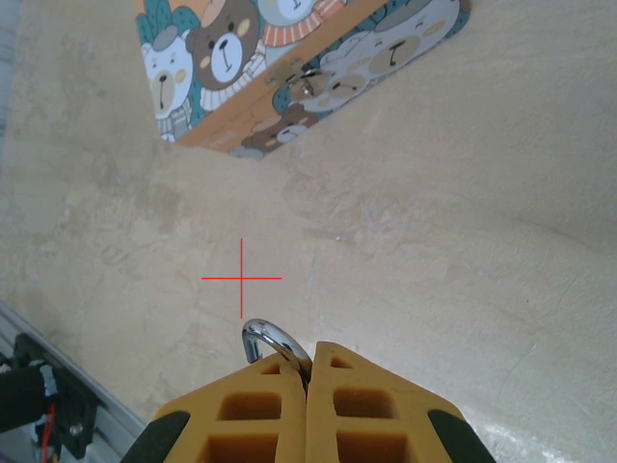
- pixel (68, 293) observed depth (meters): 0.436
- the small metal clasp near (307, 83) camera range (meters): 0.201
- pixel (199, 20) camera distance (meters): 0.209
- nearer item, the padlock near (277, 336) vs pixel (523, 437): padlock near (277, 336)
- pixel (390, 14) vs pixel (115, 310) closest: pixel (390, 14)
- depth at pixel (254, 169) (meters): 0.280
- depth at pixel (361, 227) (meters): 0.230
